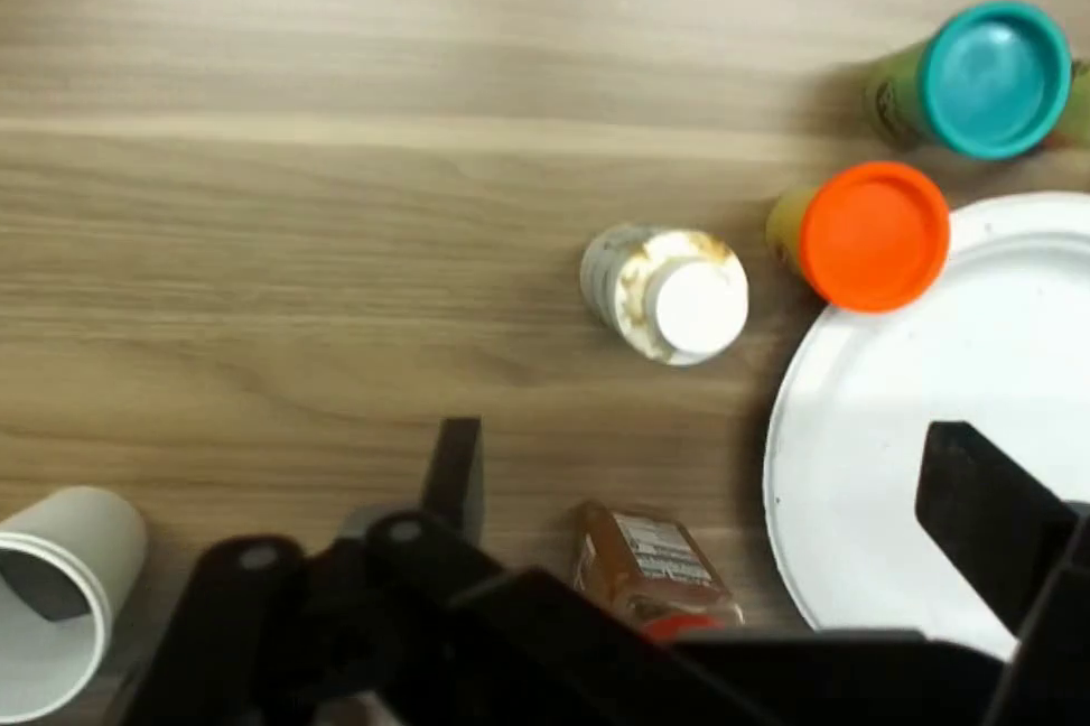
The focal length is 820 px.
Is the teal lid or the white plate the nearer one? teal lid
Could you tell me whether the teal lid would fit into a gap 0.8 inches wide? no
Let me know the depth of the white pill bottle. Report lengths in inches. 9
